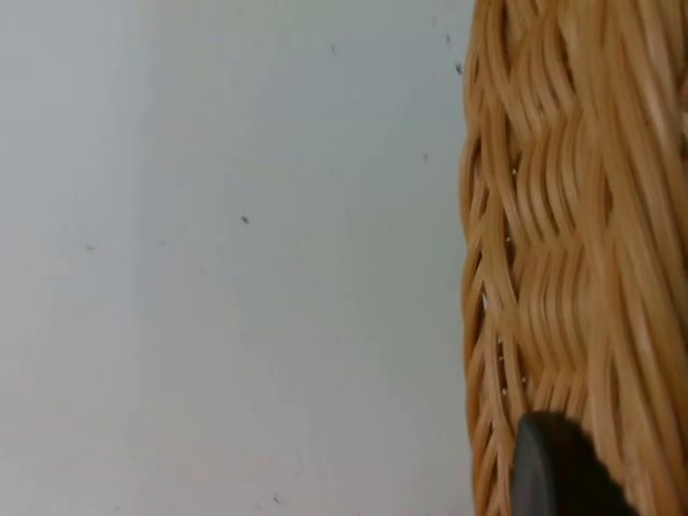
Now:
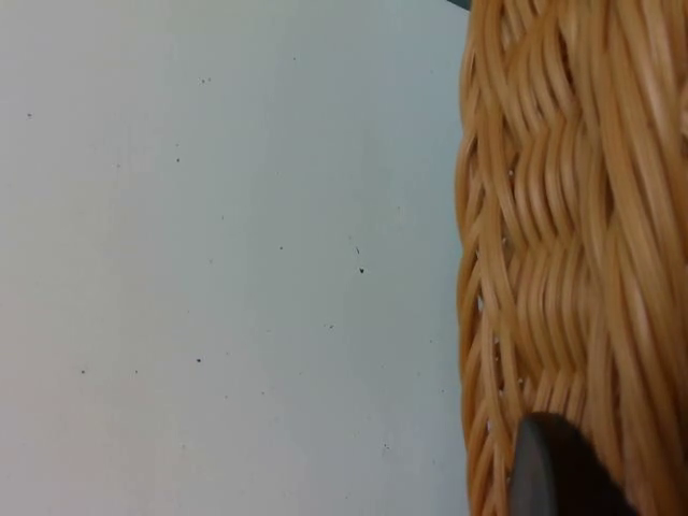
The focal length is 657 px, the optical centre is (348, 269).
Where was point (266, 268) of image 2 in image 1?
[323, 88]
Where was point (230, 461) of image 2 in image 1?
[310, 342]
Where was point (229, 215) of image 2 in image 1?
[261, 22]
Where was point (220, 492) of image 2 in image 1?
[303, 382]
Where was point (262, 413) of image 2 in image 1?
[345, 278]
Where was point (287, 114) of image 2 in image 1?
out of view
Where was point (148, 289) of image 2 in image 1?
[164, 131]
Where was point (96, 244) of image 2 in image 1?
[83, 78]
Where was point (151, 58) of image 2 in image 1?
out of view
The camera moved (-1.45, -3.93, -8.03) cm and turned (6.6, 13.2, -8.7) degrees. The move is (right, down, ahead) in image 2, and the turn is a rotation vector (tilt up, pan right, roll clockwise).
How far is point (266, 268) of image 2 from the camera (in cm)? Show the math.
In image 1: (323, 88)
Lens distortion: small
Without the rotation = (323, 88) rotated by (-6.6, -13.2, 8.7) degrees = (193, 150)
Disparity in y = 150 - 268 = -118 px
Pixels from centre = 150 - 269 = -119 px
Depth = (focal length * move down - pixels from centre * move ahead) / disparity = (657 * (-3.93) - (-119) * (-8.03)) / (-118) = (-2582.01 - 955.57) / (-118) = -3537.58 / (-118) = 30.0 cm
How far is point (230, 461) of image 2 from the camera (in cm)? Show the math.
In image 1: (310, 342)
Lens distortion: small
Without the rotation = (310, 342) rotated by (-6.6, -13.2, 8.7) degrees = (134, 406)
Disparity in x = 134 - 230 = -96 px
Pixels from centre = 134 - 348 = -214 px
Depth = (focal length * move right - pixels from centre * move ahead) / disparity = (657 * (-1.45) - (-214) * (-8.03)) / (-96) = (-952.65 - 1718.42) / (-96) = -2671.07 / (-96) = 27.8 cm
